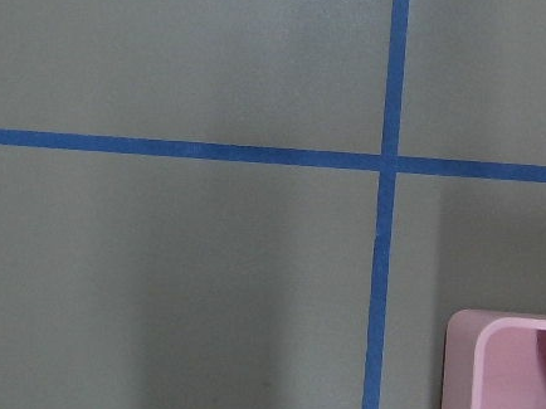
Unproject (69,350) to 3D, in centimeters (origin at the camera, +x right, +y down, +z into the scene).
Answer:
(-12.6, 9.1, 36.6)

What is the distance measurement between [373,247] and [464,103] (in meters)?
0.104

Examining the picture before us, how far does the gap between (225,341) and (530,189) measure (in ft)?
0.677

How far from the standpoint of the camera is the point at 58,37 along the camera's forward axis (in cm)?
37.7

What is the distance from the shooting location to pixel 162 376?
0.361 meters

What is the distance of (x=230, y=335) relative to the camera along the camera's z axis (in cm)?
35.8

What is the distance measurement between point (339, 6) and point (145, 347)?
243mm

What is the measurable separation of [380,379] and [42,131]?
0.262 m

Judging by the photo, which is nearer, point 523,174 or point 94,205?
point 523,174

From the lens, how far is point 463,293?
1.137 ft

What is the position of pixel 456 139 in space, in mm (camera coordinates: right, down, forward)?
(112, -40, 351)

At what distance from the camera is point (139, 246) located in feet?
1.200

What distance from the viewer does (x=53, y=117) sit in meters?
0.374

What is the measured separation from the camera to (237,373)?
14.04 inches

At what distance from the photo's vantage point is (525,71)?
349 millimetres

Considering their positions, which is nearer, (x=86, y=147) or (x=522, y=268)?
(x=522, y=268)

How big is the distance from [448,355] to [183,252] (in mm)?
169

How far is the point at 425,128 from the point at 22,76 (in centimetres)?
25.8

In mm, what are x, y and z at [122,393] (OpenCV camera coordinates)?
(-93, 116, 362)

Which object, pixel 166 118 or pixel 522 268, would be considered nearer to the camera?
pixel 522 268

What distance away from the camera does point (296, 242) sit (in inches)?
14.06
